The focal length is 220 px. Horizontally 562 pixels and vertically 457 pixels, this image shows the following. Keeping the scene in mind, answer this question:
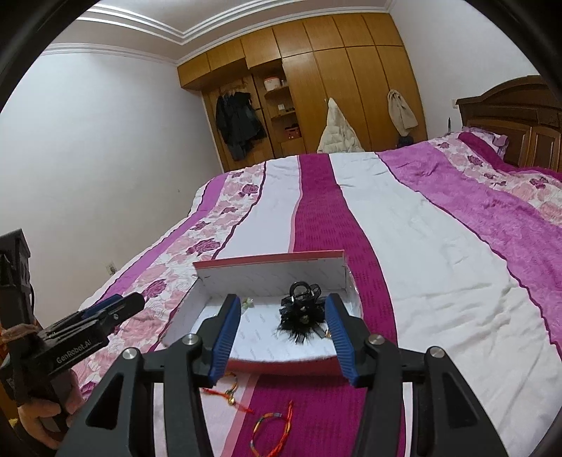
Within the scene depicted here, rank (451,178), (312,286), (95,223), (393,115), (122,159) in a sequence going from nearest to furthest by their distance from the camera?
(312,286)
(451,178)
(95,223)
(122,159)
(393,115)

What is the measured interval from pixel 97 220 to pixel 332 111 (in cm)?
254.6

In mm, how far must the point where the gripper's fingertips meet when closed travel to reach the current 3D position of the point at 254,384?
177

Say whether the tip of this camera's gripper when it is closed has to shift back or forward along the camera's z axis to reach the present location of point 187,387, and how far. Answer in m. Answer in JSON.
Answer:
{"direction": "back", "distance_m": 0.078}

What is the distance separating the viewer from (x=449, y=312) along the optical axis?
23.0cm

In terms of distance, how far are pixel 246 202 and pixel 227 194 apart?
0.214m

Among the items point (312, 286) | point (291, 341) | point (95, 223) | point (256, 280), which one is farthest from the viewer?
point (95, 223)

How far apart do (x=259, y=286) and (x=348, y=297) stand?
158 mm

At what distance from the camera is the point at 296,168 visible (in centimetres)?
115.2

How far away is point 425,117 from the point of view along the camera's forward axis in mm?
1839

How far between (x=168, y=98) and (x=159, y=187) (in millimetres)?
1267

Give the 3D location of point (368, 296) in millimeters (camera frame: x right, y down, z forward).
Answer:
(140, 85, 319)

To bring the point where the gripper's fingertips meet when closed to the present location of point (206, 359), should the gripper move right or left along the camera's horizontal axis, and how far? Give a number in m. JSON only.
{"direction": "left", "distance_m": 0.029}

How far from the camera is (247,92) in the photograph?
101.60 inches

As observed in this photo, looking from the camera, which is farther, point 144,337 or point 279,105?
point 279,105

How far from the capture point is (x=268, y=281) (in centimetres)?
37.0

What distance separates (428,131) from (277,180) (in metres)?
2.239

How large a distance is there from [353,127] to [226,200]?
76.16 inches

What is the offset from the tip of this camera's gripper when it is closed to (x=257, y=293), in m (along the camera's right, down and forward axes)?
(-0.044, 0.055, 0.262)

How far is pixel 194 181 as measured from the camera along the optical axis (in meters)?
2.547

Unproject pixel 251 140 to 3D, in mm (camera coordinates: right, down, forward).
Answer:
(-441, -1538, 2923)

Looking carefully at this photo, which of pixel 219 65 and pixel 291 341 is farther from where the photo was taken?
pixel 219 65

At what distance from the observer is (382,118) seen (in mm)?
2035

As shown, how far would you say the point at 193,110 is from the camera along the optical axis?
253.2cm

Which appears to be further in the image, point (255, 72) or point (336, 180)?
point (255, 72)

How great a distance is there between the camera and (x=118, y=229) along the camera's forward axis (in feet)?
4.808

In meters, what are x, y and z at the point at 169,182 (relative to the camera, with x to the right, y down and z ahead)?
(-1.250, -0.691, 2.111)
